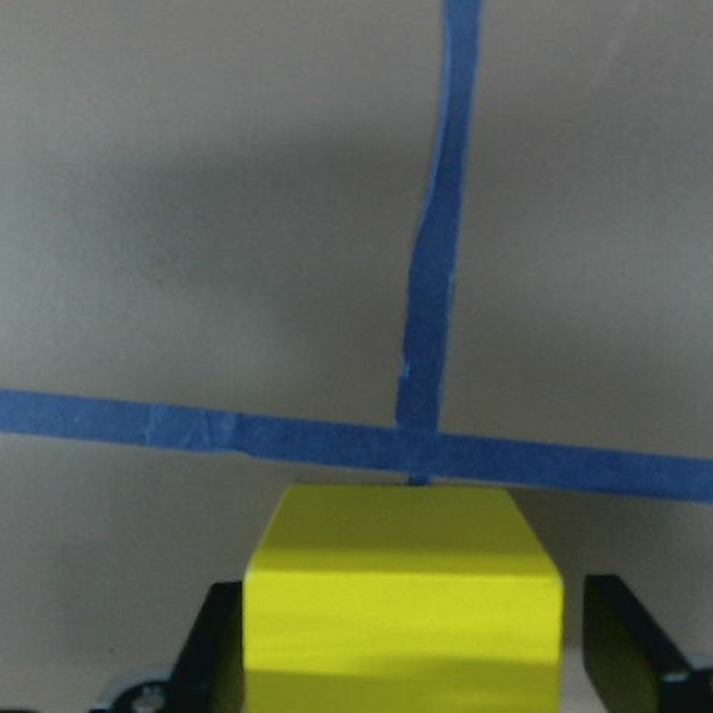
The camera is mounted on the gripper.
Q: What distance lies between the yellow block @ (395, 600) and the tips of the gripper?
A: 59mm.
